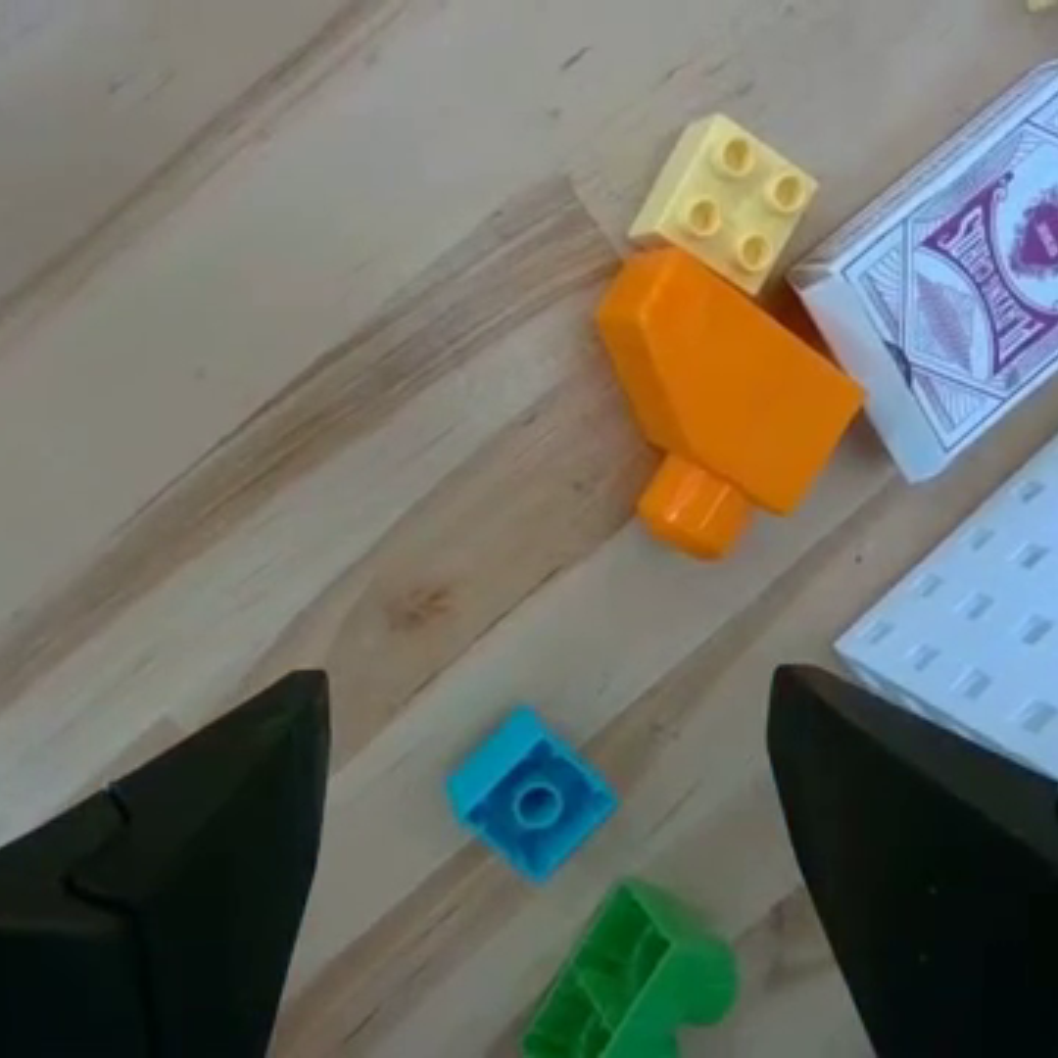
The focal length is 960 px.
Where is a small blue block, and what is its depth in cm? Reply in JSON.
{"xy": [533, 797], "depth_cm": 25.4}
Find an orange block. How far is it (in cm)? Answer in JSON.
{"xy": [742, 401], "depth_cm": 22.7}
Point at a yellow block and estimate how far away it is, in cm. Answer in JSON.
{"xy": [730, 195], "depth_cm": 22.8}
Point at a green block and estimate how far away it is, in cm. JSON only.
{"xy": [650, 974], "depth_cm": 26.6}
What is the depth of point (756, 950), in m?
0.303
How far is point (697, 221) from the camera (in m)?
0.227
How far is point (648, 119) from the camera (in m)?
0.238
